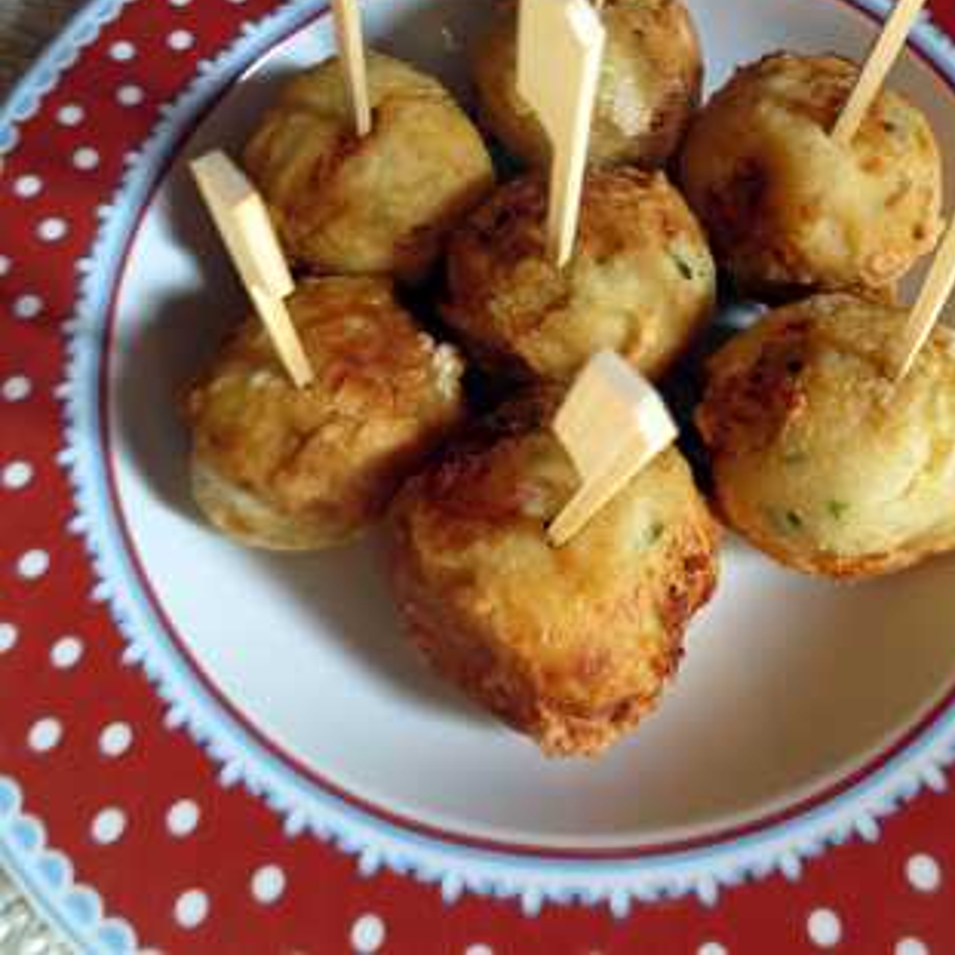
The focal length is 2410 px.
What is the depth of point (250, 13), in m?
0.359
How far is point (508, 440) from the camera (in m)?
0.314
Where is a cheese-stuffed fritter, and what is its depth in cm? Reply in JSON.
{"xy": [545, 594], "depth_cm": 30.2}
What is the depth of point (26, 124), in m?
0.343
